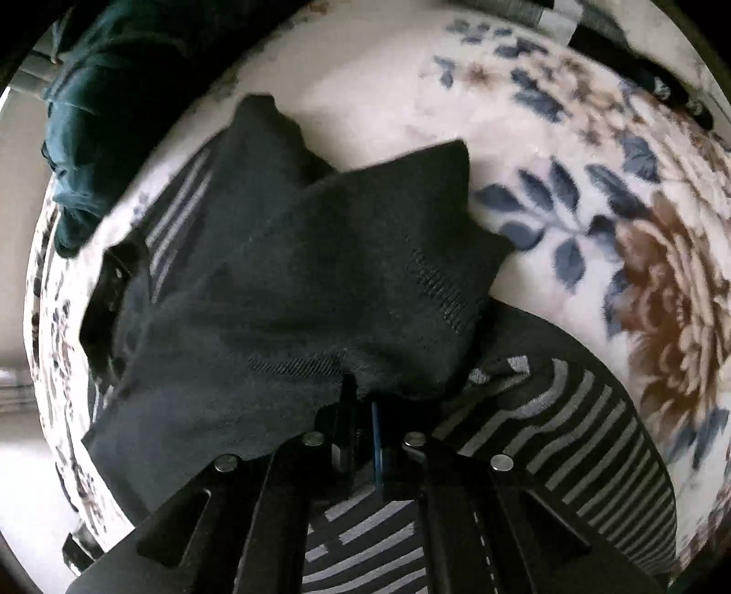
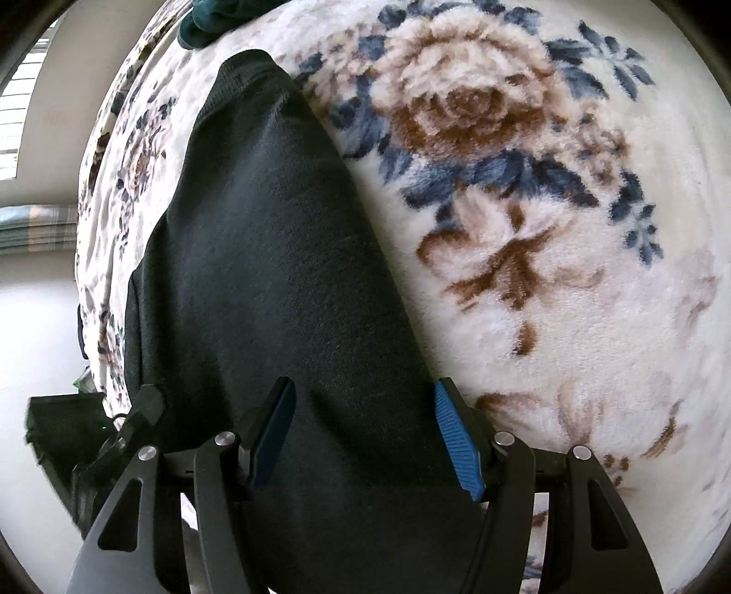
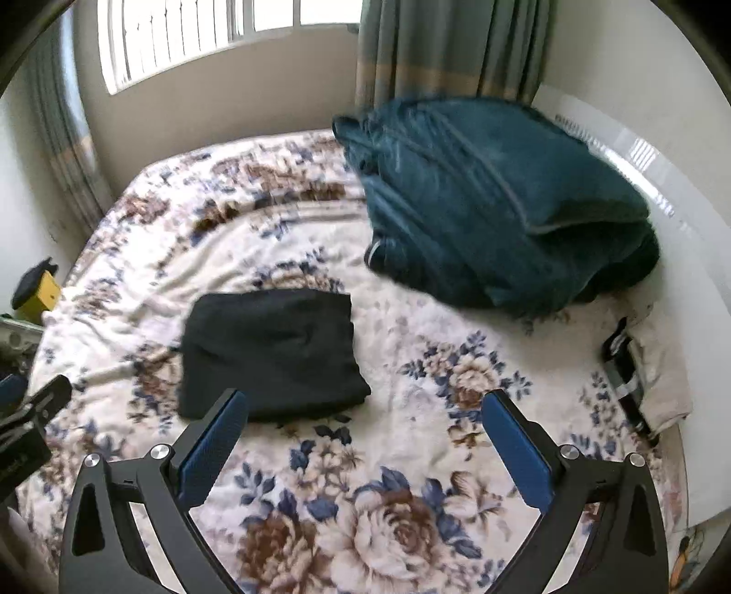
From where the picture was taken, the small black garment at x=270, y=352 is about 0.48 m away.
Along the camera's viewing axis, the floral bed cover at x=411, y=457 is 0.41 m out.
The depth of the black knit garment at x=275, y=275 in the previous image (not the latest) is 0.14 m.
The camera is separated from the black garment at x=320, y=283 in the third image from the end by 0.14 m.
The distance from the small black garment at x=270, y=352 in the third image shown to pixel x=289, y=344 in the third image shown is 0.04 m.
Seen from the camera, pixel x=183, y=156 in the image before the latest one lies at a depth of 0.20 m.
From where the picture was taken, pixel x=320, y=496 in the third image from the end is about 0.06 m away.
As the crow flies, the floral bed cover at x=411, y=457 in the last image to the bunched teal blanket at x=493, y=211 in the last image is 0.44 m.
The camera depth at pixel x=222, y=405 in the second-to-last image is 0.17 m.
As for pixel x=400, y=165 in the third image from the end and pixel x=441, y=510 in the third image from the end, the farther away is pixel x=400, y=165 in the third image from the end.
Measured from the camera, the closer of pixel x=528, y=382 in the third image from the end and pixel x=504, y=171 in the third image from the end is pixel x=528, y=382 in the third image from the end.
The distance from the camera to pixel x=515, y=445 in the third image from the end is 0.11 m.
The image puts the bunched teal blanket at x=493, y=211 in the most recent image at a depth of 0.44 m.
